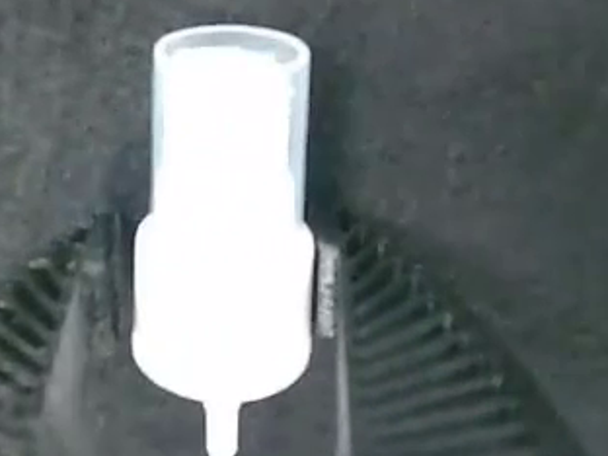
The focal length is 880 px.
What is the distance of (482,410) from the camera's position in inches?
3.77

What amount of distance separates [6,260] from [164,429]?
0.037 m

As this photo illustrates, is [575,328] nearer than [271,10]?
No

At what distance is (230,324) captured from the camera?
4.42 inches

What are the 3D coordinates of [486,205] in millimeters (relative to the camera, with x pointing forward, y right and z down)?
(119, 23, -3)

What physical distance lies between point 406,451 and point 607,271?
0.156ft

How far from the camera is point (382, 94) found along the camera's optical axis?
109 millimetres

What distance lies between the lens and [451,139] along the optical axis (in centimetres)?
11.3

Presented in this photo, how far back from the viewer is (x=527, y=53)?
0.350ft

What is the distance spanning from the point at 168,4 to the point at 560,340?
73 mm

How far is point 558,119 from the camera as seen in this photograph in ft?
0.367

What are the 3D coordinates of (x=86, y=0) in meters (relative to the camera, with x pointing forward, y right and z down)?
(0.099, -0.025, -0.026)

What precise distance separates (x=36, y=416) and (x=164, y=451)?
0.049 m

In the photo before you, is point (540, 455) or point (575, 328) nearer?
point (540, 455)

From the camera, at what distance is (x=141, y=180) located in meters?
0.112

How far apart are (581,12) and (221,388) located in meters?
0.063

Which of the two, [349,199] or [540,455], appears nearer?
[540,455]

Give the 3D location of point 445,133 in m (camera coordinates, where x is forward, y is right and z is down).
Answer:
(0.112, 0.018, -0.012)

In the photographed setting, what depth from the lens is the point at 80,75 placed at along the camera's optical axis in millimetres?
105

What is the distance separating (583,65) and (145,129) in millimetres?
53

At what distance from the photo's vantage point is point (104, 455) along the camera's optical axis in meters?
0.140
